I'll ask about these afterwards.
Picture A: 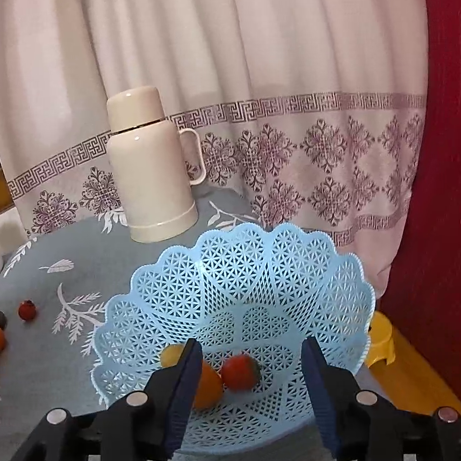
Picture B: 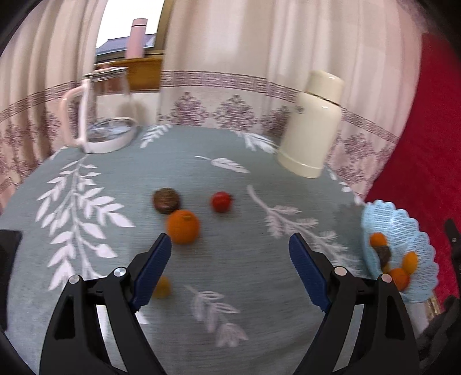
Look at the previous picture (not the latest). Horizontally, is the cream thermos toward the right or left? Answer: left
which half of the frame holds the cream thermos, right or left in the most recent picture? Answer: right
